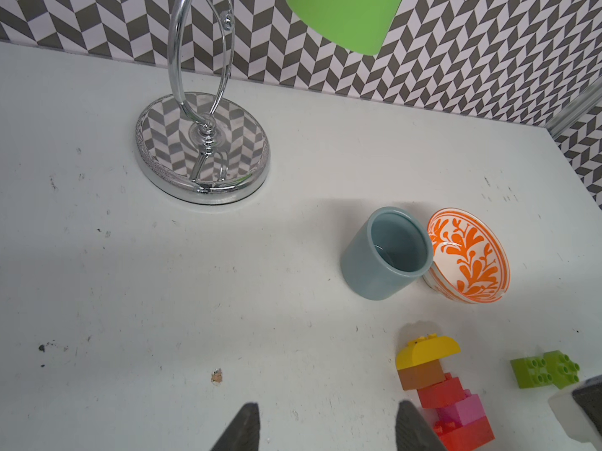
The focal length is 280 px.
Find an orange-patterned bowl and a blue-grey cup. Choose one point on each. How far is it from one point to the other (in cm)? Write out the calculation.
Orange-patterned bowl: pixel (469, 273), depth ~ 36.8 cm
Blue-grey cup: pixel (388, 267), depth ~ 26.4 cm
Gap in the image plane ~ 13.3 cm
Depth gap = 36.8 - 26.4 = 10.4 cm
Distance = sqrt(gap in the image plane**2 + depth gap**2) = sqrt(13.3**2 + 10.4**2) = 16.9 cm
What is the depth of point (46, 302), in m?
0.229
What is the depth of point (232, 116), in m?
0.347
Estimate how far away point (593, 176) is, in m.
0.676
